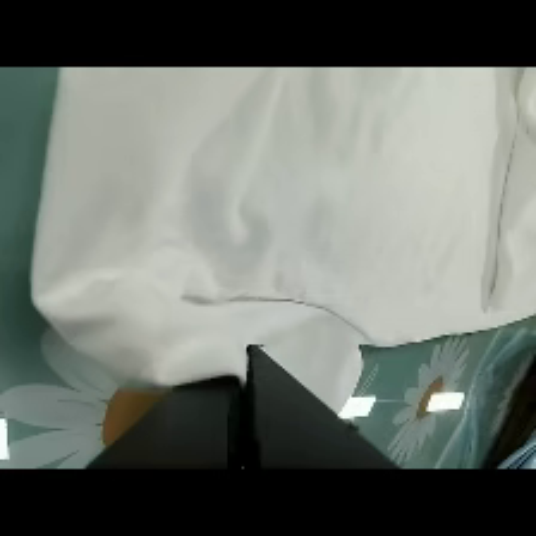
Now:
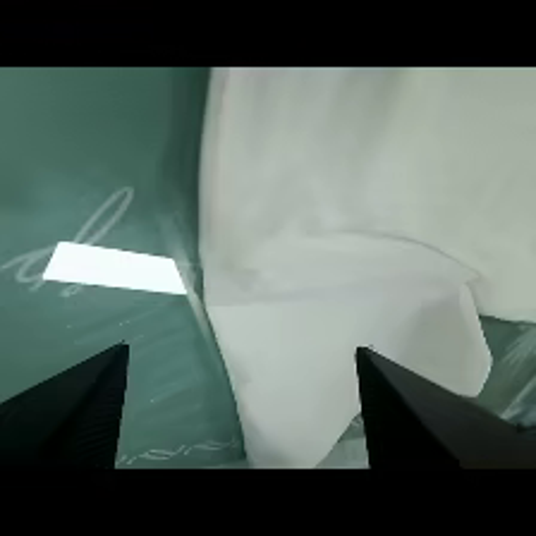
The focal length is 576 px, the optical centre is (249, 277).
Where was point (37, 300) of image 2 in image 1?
out of view
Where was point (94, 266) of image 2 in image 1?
out of view
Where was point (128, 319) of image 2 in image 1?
out of view
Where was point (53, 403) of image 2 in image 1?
on the gripper
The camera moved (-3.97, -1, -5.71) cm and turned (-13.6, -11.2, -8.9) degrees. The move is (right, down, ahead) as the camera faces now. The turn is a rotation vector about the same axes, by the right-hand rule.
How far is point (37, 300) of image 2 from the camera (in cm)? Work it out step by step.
In image 1: out of view, so can't triangulate
Depth ≈ 19.2 cm
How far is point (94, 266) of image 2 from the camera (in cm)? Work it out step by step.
In image 1: out of view, so can't triangulate
Depth ≈ 19.6 cm
